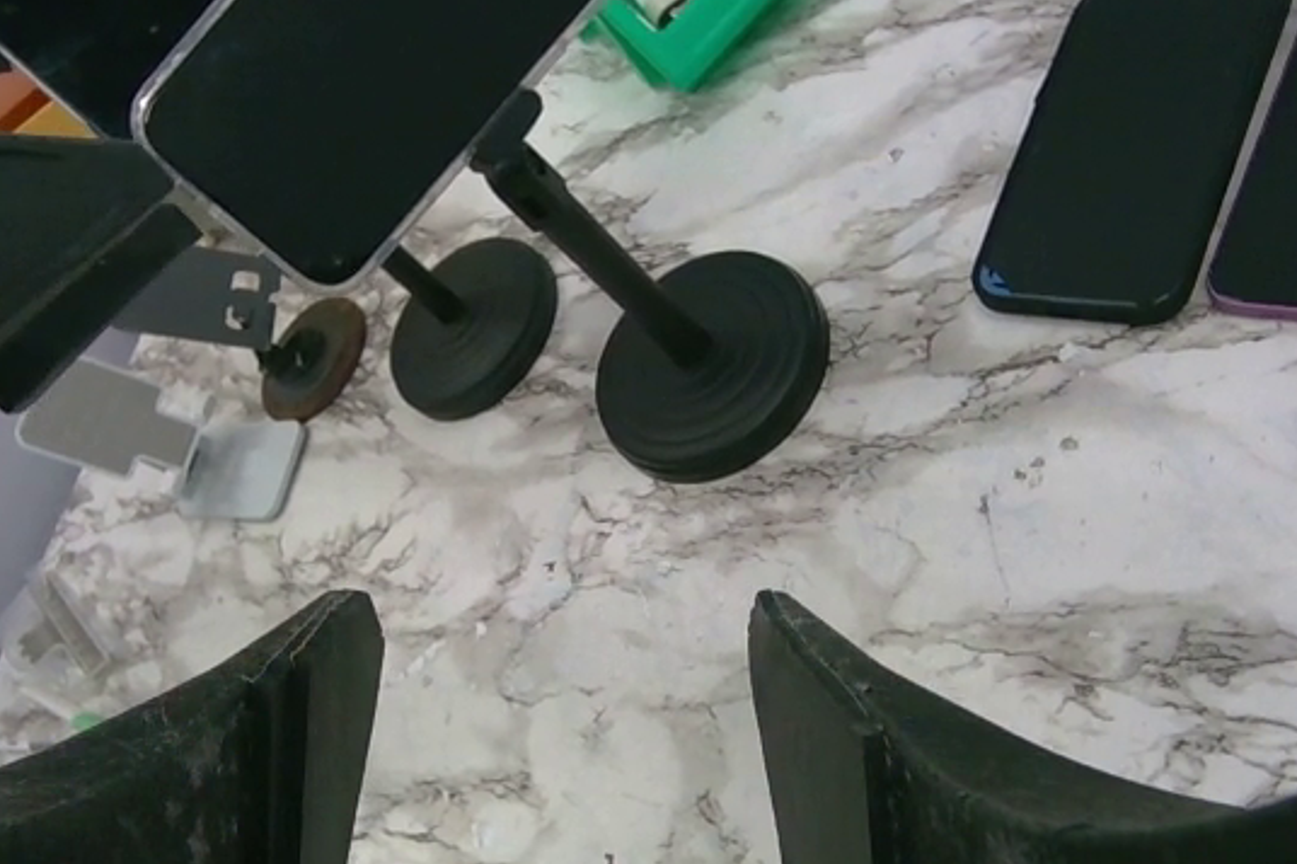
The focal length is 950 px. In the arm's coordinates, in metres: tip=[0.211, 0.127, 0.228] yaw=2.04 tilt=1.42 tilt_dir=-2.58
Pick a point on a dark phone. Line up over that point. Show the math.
Dark phone: pixel (1150, 95)
Where the gripper would land: (951, 825)
Gap right in the picture: about 0.129 m
Gap up in the picture: about 0.246 m
Picture right, in the arm's axes = (cos(yaw), sin(yaw)) = (cos(2.04), sin(2.04)) = (-0.452, 0.892)
Picture up, in the arm's axes = (-sin(yaw), cos(yaw)) = (-0.892, -0.452)
Move = gap right * picture right + gap up * picture up = 0.129 * (-0.452, 0.892) + 0.246 * (-0.892, -0.452) = (-0.278, 0.004) m
New position = tip + move = (0.211, 0.127) + (-0.278, 0.004) = (-0.067, 0.131) m
Length of the move = sqrt((-0.278)^2 + 0.004^2) = 0.278 m
Lined up before the move (within 0.02 m)? 0.278 >= 0.02, so no
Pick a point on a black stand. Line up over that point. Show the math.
Black stand: pixel (715, 364)
Where the gripper would land: (951, 825)
Gap right in the picture: about -0.057 m
Gap up in the picture: about 0.196 m
Picture right, in the arm's axes = (cos(yaw), sin(yaw)) = (cos(2.04), sin(2.04)) = (-0.452, 0.892)
Picture up, in the arm's axes = (-sin(yaw), cos(yaw)) = (-0.892, -0.452)
Move = gap right * picture right + gap up * picture up = -0.057 * (-0.452, 0.892) + 0.196 * (-0.892, -0.452) = (-0.149, -0.139) m
New position = tip + move = (0.211, 0.127) + (-0.149, -0.139) = (0.062, -0.012) m
Length of the move = sqrt((-0.149)^2 + (-0.139)^2) = 0.204 m
Lined up before the move (within 0.02 m)? 0.204 >= 0.02, so no
